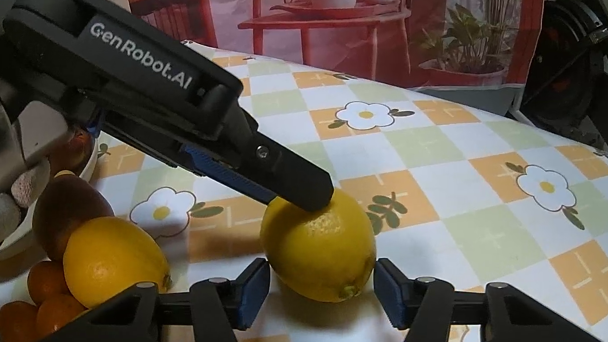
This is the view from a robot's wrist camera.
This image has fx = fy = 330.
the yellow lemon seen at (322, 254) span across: 4.6 centimetres.
